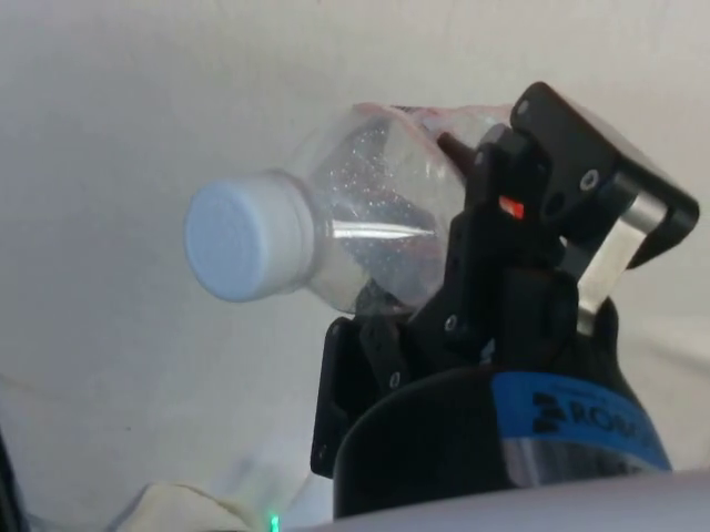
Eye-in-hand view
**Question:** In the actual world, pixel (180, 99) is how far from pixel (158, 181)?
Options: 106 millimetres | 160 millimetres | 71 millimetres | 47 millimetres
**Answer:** 71 millimetres

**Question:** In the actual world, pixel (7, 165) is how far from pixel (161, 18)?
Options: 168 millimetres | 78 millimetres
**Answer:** 168 millimetres

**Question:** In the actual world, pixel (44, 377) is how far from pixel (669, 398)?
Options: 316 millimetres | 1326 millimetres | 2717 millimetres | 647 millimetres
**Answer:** 647 millimetres

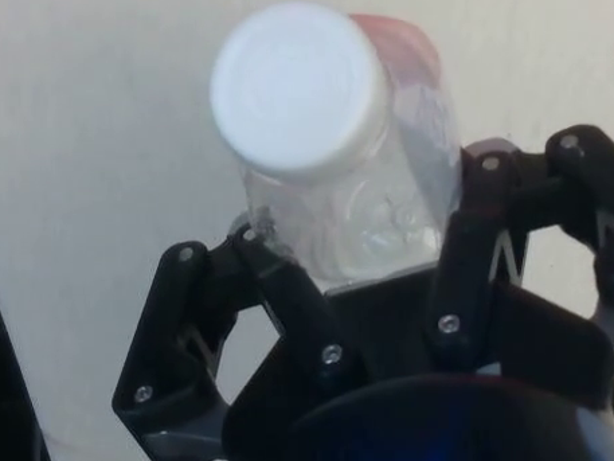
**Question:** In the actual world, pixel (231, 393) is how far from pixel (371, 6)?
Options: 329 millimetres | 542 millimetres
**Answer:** 329 millimetres

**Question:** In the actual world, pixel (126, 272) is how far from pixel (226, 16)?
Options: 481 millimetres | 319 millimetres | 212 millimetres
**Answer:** 212 millimetres

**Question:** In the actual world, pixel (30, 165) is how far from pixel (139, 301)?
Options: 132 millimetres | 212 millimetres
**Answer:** 132 millimetres

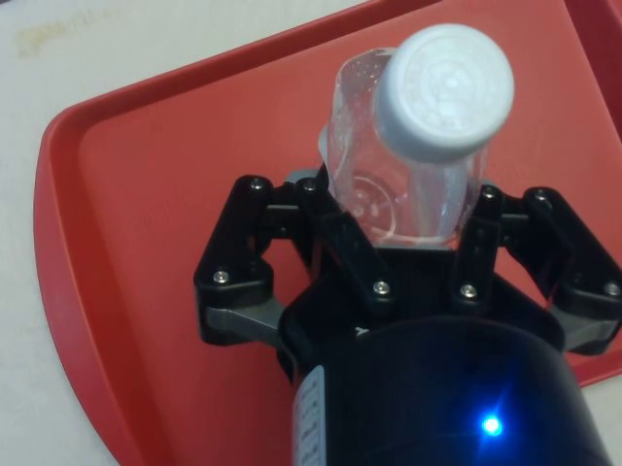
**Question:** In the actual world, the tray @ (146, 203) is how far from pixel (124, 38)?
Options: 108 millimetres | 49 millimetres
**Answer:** 108 millimetres

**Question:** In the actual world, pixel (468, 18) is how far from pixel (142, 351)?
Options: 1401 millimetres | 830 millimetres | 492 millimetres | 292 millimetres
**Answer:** 292 millimetres

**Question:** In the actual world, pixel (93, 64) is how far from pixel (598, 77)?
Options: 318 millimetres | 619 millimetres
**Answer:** 318 millimetres

